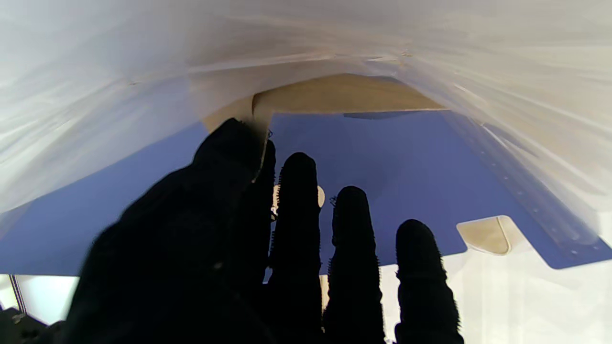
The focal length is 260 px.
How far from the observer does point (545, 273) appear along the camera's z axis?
302 millimetres

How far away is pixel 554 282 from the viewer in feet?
0.976

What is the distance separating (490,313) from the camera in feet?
1.134

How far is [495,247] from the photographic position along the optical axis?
33.3cm

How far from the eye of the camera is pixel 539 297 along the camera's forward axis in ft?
1.011

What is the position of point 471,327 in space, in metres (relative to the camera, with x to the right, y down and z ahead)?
(0.245, 0.210, 0.362)

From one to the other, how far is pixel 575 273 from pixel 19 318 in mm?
475

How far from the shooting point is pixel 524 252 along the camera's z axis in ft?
1.031

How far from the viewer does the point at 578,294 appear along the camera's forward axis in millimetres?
284

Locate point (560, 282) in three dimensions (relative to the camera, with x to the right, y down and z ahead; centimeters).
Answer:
(30.3, 12.1, 29.4)

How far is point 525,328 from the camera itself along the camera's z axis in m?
0.320

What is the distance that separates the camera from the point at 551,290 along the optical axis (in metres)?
0.300

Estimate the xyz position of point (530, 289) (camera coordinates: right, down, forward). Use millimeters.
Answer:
(285, 137, 314)
